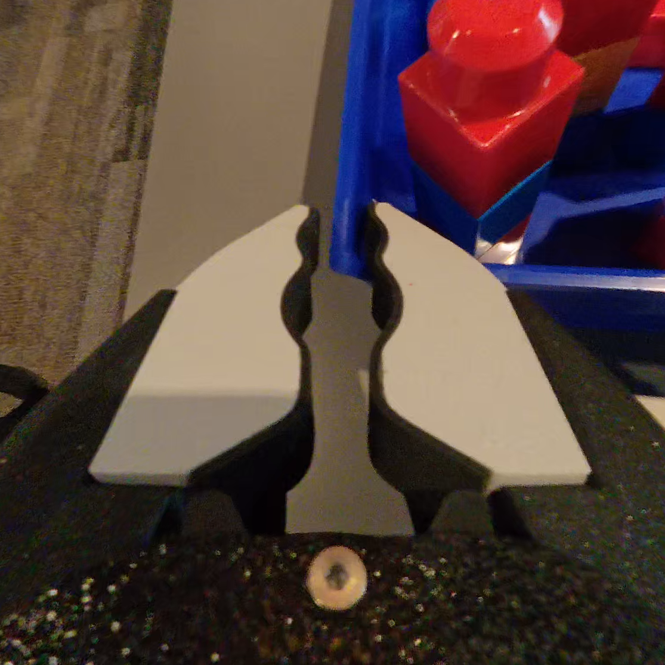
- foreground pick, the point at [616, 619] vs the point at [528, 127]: point at [616, 619]
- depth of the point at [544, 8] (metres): 0.091
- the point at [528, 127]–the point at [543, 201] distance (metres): 0.105
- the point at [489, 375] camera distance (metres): 0.080
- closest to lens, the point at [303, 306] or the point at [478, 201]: point at [303, 306]
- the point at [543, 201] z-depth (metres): 0.207
